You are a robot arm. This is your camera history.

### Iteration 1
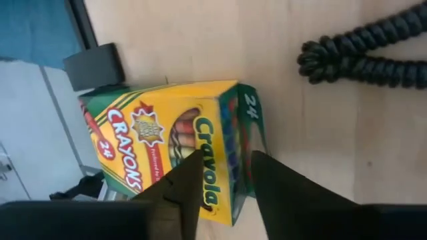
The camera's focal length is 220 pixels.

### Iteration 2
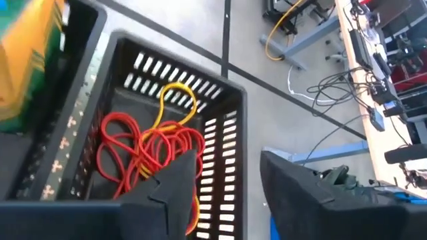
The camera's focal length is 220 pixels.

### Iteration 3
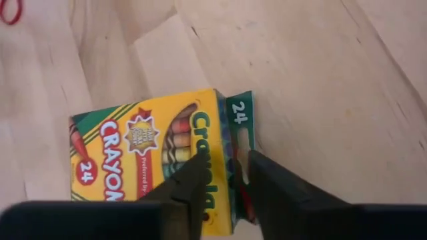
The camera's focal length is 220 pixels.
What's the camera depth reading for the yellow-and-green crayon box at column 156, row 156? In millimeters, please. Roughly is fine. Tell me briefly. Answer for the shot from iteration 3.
106 millimeters or so.
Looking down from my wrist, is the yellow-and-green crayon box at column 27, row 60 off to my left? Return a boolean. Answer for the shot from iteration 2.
true
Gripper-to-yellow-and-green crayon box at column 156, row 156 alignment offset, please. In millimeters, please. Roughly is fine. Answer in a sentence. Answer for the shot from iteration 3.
Jog 38 millimeters left and 2 millimeters up.
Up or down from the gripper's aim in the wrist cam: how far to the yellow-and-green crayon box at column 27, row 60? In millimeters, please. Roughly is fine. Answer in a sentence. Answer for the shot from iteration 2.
That's 48 millimeters up, gripper frame.
